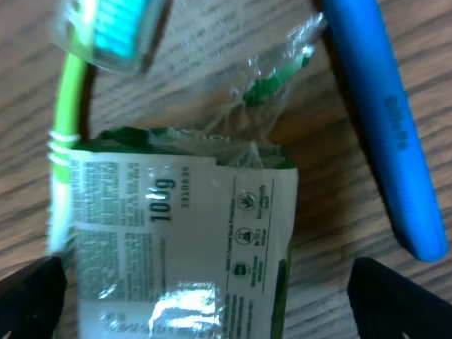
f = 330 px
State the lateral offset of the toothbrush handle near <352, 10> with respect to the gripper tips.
Seen from the wrist camera, the toothbrush handle near <352, 10> is offset from the fingertips by 0.039 m right.
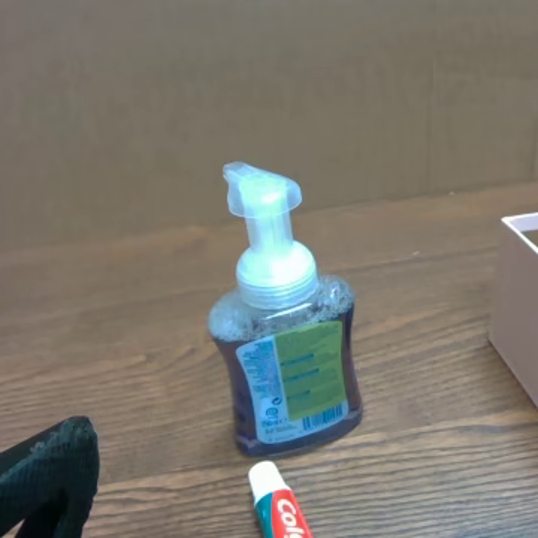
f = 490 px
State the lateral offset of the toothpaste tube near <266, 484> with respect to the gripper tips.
Seen from the wrist camera, the toothpaste tube near <266, 484> is offset from the fingertips by 0.039 m left.
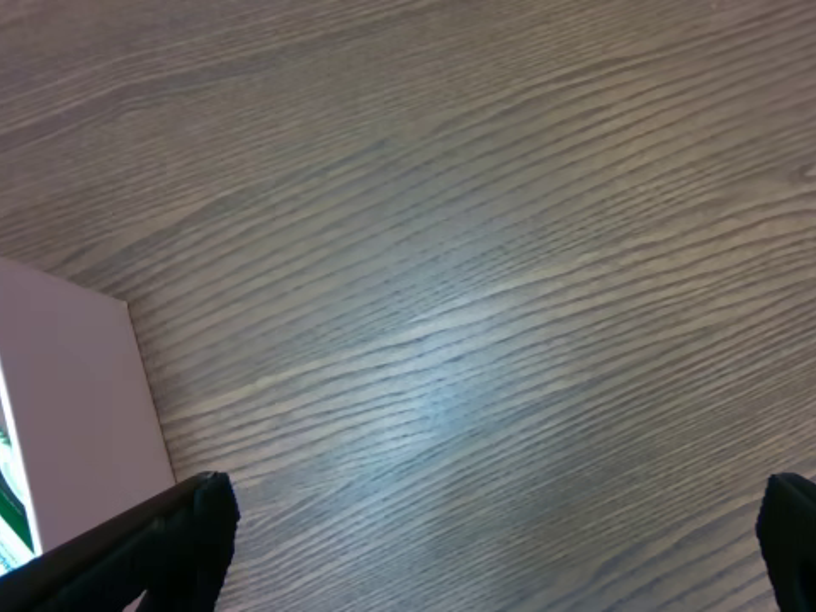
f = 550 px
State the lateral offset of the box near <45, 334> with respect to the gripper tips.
Seen from the wrist camera, the box near <45, 334> is offset from the fingertips by 0.204 m left.
